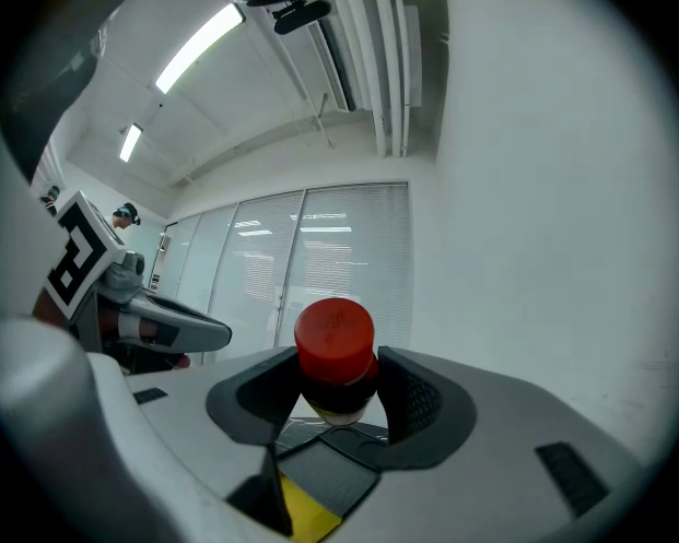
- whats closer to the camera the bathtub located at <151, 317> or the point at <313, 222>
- not in view
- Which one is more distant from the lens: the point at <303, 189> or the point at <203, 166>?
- the point at <203, 166>
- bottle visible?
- yes
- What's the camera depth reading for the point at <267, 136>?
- 2.12m
